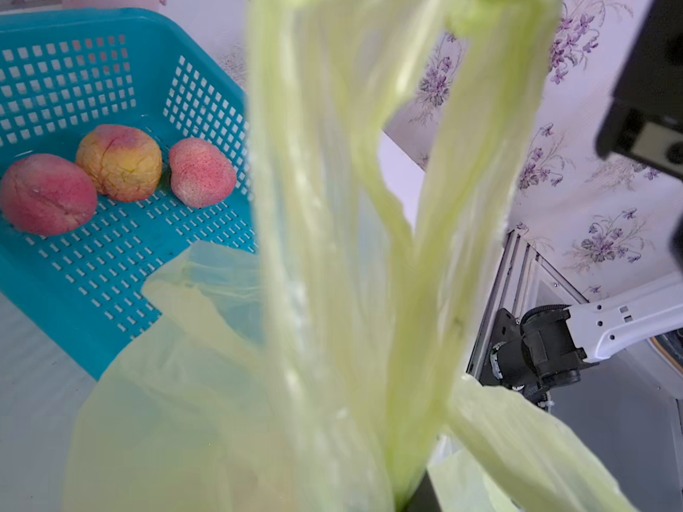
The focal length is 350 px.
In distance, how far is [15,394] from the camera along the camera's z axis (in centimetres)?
31.2

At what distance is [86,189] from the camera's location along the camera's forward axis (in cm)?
35.4

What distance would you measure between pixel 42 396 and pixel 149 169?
0.20 metres

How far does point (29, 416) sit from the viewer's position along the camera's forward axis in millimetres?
309

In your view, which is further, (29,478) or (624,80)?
(29,478)

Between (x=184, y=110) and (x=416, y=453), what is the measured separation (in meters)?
0.47

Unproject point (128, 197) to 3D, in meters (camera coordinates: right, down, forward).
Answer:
(-0.209, -0.055, 0.395)

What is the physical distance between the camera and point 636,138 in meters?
0.08

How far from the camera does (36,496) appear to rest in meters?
0.29

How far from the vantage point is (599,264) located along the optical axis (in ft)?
2.22

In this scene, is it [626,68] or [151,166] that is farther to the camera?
[151,166]

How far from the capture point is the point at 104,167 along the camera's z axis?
0.37 metres

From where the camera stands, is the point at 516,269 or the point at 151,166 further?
the point at 516,269

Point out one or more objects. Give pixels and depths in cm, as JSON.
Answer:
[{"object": "teal lattice basket", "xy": [33, 81], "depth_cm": 36.9}]

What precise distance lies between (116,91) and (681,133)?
505 millimetres

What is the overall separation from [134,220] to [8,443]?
197mm

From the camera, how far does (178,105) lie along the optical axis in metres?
0.45

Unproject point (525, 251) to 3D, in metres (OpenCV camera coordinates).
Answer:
(0.398, -0.009, 0.711)
